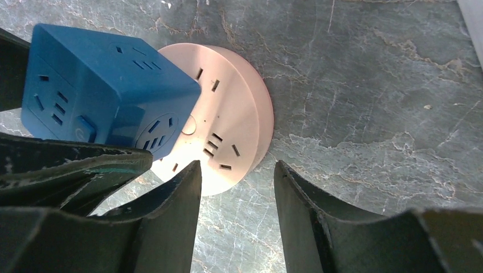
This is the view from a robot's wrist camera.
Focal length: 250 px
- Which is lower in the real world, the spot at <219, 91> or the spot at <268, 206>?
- The spot at <268, 206>
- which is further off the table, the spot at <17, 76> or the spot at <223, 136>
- The spot at <17, 76>
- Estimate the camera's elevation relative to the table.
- 16.0 cm
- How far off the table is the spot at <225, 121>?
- 3.0 cm
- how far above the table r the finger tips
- 3.2 cm
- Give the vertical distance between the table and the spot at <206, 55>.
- 3.0 cm
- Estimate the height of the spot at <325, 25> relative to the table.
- 0.0 cm
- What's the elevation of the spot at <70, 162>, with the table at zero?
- 11.2 cm
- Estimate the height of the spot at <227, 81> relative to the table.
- 3.0 cm
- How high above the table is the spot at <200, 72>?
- 2.9 cm
